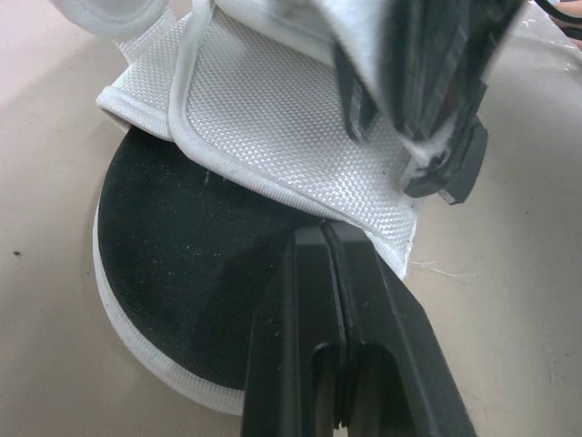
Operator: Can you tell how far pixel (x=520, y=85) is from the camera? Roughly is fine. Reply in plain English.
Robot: Around 22 centimeters.
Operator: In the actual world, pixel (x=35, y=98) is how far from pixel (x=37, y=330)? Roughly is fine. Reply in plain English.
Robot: Looks like 12 centimeters.
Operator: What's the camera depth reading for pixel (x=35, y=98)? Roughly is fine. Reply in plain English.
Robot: Somewhere near 16 centimeters.
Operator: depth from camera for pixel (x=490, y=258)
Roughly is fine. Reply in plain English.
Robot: Somewhere near 12 centimeters.
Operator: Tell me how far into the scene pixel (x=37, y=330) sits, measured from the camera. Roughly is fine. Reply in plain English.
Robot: It's roughly 9 centimeters from the lens.
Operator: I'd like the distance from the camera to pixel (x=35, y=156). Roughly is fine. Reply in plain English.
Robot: Approximately 14 centimeters.
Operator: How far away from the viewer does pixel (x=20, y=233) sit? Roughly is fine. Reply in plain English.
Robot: Close to 11 centimeters.
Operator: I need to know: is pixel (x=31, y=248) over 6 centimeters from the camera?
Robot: Yes.
